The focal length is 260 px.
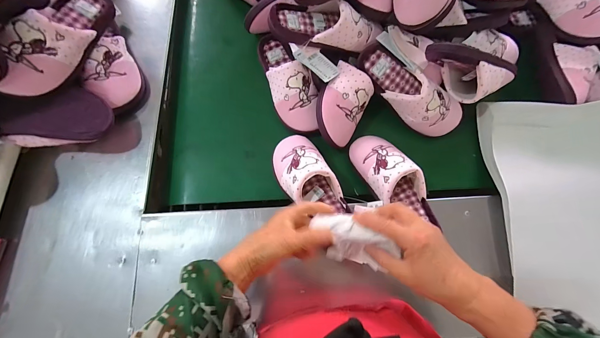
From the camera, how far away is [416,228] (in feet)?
0.937

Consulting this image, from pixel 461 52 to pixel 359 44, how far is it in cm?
17.6

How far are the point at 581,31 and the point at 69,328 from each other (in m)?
1.098

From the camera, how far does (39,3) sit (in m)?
0.390

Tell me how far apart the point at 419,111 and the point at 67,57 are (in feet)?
2.004

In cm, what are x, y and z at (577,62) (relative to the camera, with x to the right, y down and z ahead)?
(55.1, -21.2, 51.4)

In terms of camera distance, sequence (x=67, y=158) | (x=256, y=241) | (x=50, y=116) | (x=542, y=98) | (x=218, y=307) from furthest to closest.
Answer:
1. (x=542, y=98)
2. (x=67, y=158)
3. (x=50, y=116)
4. (x=256, y=241)
5. (x=218, y=307)

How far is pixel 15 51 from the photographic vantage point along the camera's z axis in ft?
1.259

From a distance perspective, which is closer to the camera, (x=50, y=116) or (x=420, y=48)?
(x=50, y=116)

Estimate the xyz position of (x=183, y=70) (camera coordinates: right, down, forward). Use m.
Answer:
(-0.265, -0.225, 0.590)

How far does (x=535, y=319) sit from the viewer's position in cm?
24.0

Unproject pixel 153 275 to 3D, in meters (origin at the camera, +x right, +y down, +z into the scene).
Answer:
(-0.256, 0.187, 0.452)

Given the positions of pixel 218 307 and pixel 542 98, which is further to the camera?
pixel 542 98

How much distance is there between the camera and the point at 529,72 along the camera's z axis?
0.561m

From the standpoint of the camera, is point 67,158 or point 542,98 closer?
point 67,158

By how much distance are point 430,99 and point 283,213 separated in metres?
0.337

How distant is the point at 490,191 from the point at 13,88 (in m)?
0.851

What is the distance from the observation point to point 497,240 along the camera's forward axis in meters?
0.489

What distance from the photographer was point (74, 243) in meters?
0.461

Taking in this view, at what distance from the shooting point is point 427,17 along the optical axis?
0.462 metres

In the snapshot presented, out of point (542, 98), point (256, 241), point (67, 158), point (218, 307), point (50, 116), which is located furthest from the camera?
point (542, 98)

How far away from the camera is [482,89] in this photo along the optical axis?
1.565 feet

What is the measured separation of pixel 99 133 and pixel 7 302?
13.00 inches
